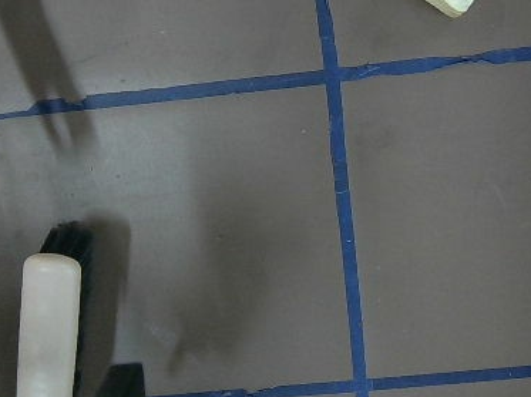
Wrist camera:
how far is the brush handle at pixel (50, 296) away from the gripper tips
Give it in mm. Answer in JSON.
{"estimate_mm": 331}
